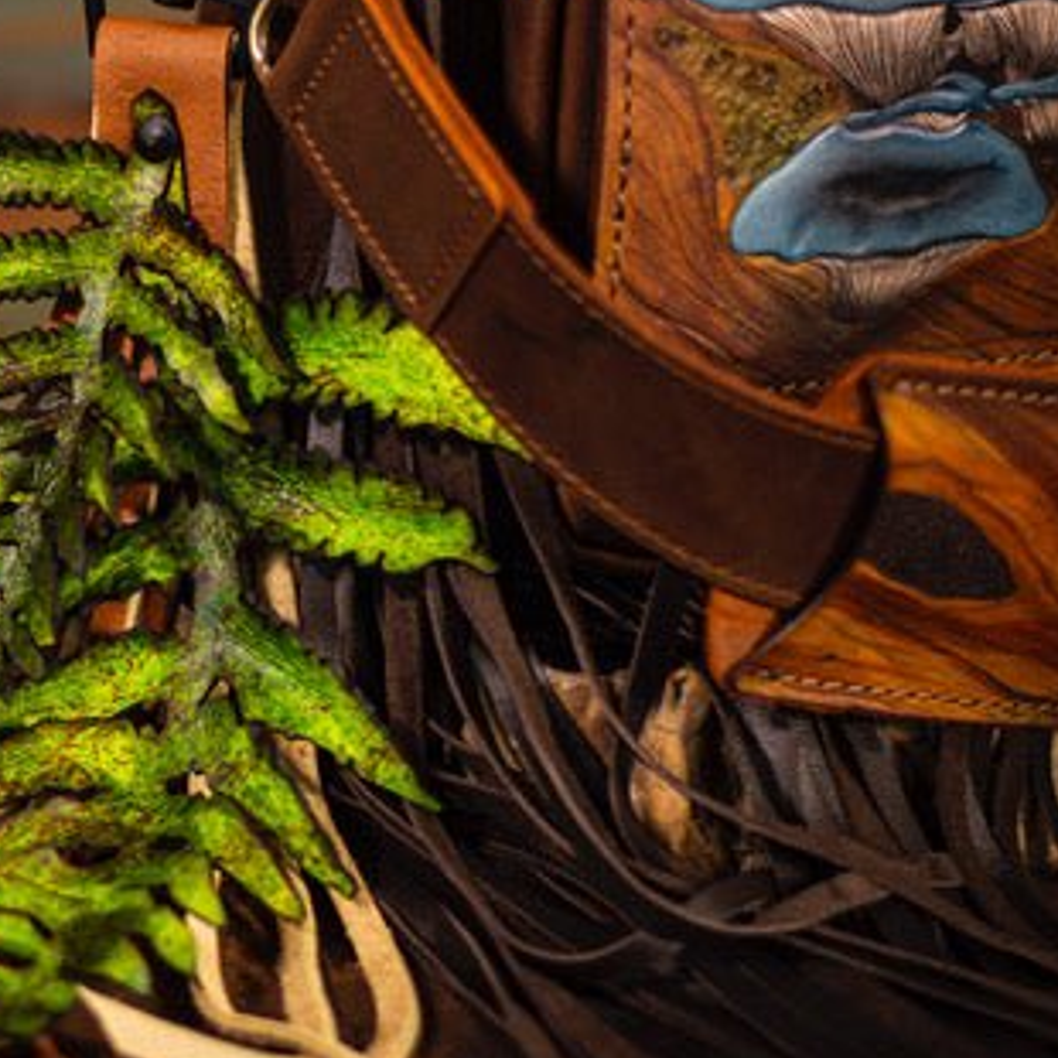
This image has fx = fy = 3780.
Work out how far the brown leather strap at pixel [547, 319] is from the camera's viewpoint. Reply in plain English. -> The brown leather strap at pixel [547, 319] has a depth from the camera of 726 mm.
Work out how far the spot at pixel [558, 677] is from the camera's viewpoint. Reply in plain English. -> The spot at pixel [558, 677] has a depth from the camera of 766 mm.
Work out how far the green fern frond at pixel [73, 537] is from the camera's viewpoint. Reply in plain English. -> The green fern frond at pixel [73, 537] has a depth from the camera of 748 mm.
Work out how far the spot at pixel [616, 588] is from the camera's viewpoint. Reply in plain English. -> The spot at pixel [616, 588] has a depth from the camera of 781 mm.
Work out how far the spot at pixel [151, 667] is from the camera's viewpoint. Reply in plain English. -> The spot at pixel [151, 667] has a depth from the camera of 747 mm.
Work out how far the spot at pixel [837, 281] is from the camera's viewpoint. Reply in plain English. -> The spot at pixel [837, 281] has a depth from the camera of 745 mm.
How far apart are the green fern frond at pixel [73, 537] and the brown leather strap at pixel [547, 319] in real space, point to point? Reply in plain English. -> Measured point to point, the green fern frond at pixel [73, 537] and the brown leather strap at pixel [547, 319] are 103 mm apart.
